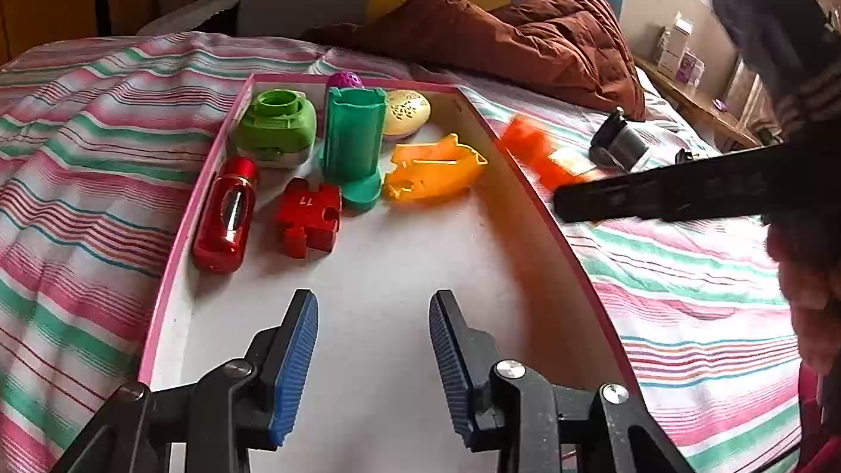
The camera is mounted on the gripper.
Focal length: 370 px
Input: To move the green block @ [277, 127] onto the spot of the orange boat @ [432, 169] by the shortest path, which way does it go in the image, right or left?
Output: right
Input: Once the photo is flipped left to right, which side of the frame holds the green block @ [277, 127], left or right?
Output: right
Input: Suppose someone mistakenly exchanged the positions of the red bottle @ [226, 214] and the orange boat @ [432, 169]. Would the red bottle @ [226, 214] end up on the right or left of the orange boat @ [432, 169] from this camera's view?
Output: right
